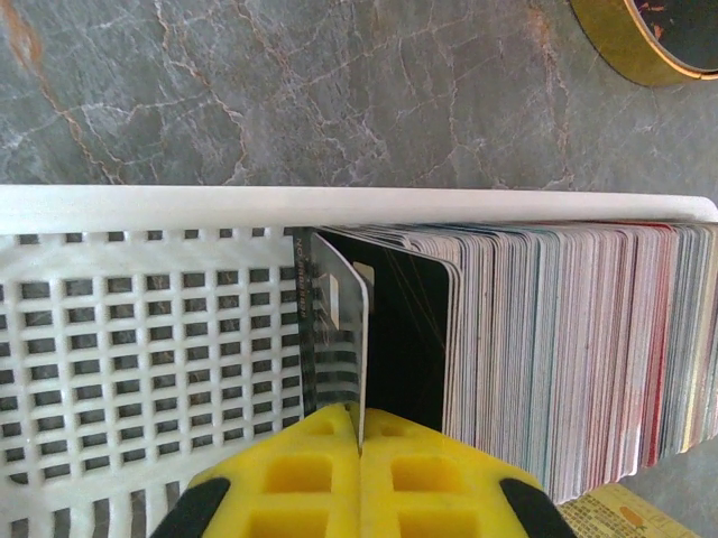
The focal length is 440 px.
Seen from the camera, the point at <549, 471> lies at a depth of 13 cm.
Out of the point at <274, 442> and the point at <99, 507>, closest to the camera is the point at <274, 442>.
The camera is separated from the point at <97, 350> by 12 cm.
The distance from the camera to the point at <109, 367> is 12 cm.
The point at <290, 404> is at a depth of 15 cm.
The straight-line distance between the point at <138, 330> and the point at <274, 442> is 7 cm.
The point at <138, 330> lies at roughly 12 cm from the camera.
